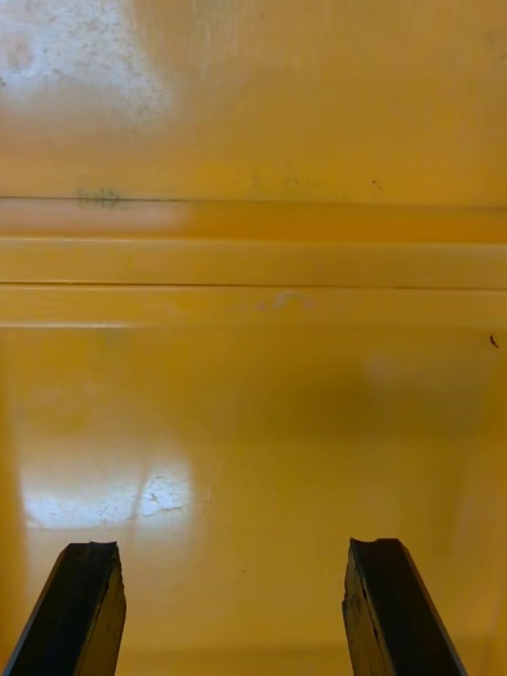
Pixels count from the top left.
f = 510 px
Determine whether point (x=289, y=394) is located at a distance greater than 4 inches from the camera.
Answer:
Yep
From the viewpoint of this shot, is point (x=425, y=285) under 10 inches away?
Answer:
Yep
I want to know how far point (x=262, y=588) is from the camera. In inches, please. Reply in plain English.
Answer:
From the viewpoint of this photo, point (x=262, y=588) is 11.7 inches away.
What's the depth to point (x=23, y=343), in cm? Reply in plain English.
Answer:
The range from the camera to point (x=23, y=343) is 23.3 centimetres.
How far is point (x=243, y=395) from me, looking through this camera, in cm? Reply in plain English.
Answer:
From where the picture was taken, point (x=243, y=395) is about 25.1 centimetres away.
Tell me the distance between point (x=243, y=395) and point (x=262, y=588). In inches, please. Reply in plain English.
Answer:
The distance of point (x=243, y=395) from point (x=262, y=588) is about 5.0 inches.
